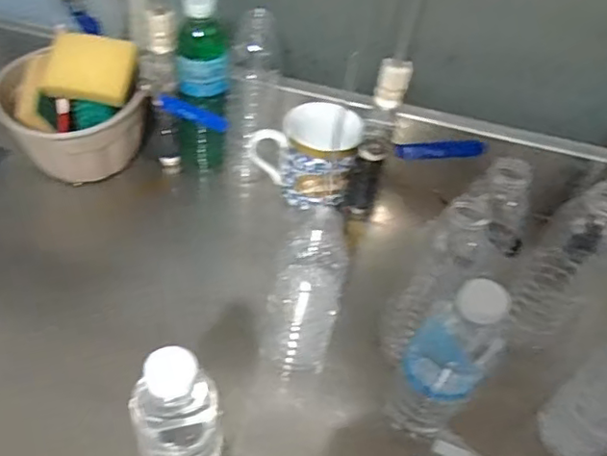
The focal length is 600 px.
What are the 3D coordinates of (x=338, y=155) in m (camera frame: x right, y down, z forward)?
(0.036, -0.081, 0.688)

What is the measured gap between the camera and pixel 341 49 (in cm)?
87.2

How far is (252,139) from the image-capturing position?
0.70m

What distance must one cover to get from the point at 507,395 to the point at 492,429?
0.118ft

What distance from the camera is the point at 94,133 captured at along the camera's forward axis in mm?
674

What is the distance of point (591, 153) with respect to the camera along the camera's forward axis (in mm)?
704

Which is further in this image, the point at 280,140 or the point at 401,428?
the point at 280,140

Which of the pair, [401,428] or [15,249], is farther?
[15,249]

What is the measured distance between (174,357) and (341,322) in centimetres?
31.5

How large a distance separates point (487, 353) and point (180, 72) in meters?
0.45

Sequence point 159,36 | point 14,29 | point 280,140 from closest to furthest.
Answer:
1. point 159,36
2. point 280,140
3. point 14,29

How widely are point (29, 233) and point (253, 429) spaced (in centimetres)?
37.6

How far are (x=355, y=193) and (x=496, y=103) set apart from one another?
27.5cm

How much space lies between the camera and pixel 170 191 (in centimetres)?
79.4

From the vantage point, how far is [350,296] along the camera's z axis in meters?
0.67

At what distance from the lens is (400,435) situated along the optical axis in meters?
0.55

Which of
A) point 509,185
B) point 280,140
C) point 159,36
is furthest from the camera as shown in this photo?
point 280,140

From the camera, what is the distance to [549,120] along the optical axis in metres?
0.84

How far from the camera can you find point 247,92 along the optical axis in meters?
0.72

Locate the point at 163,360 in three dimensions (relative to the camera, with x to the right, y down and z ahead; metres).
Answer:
(-0.088, 0.082, 0.361)

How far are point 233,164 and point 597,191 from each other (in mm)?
406

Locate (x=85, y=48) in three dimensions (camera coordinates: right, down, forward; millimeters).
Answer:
(-261, -213, 701)
